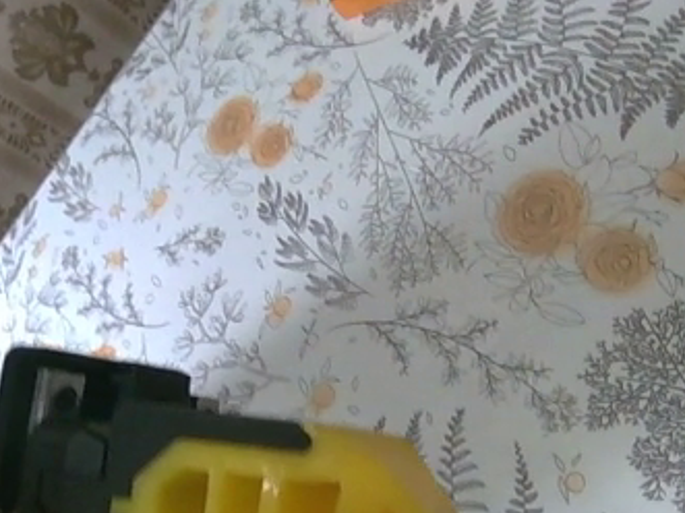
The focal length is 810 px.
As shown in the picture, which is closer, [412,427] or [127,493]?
[127,493]

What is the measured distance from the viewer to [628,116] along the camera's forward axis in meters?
0.35

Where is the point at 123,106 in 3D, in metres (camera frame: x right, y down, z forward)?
(-0.157, -0.107, 0.574)

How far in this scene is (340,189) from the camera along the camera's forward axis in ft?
1.41

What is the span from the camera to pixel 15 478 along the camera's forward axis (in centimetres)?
16.1

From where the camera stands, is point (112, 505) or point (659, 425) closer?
point (112, 505)

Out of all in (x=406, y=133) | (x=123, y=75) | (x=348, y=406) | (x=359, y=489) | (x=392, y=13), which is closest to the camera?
(x=359, y=489)

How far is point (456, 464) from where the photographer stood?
13.16 inches

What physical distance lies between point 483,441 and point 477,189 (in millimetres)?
118

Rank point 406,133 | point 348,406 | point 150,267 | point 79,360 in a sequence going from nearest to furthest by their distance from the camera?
point 79,360
point 348,406
point 406,133
point 150,267

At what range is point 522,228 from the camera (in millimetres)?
362

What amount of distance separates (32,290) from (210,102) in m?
0.18

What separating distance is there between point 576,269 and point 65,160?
400mm

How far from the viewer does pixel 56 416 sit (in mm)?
164

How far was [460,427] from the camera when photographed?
340 mm

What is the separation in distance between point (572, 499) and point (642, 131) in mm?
155

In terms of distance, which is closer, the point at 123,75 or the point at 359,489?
the point at 359,489

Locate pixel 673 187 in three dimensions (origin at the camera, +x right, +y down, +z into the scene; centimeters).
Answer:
(13.1, -2.7, 33.1)

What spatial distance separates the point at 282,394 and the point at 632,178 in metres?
0.19

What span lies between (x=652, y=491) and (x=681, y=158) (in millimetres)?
133

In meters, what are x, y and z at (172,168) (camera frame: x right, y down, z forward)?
(-0.109, -0.056, 0.516)

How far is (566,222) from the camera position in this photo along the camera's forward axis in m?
0.35

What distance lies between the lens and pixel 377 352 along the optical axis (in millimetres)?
377
